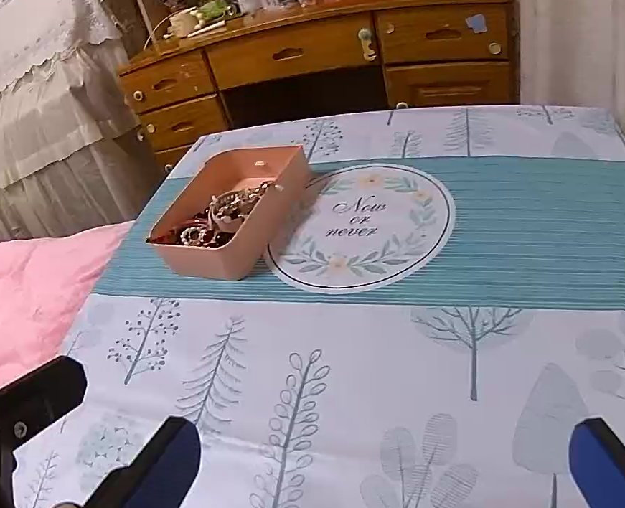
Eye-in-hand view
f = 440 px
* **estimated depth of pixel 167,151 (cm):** 144.3
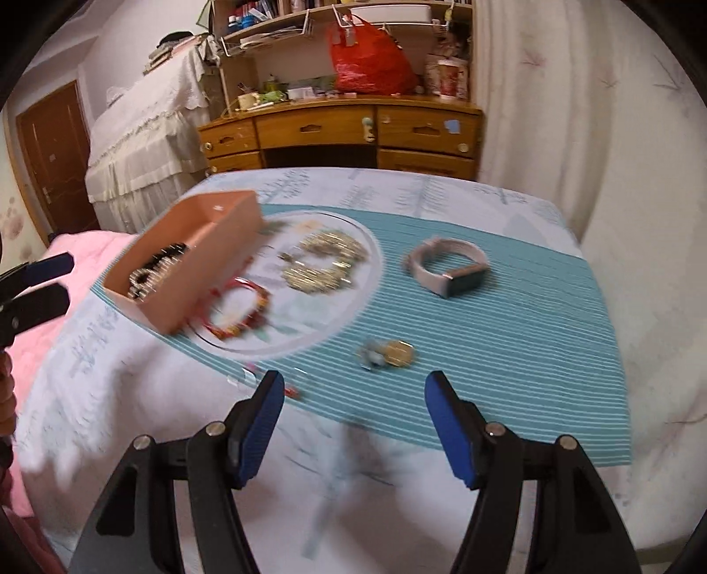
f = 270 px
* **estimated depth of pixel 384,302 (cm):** 20.9
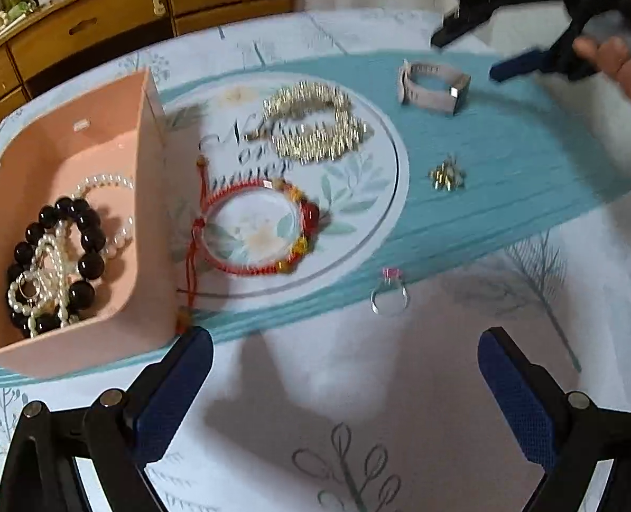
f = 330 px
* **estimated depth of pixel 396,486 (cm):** 10.6
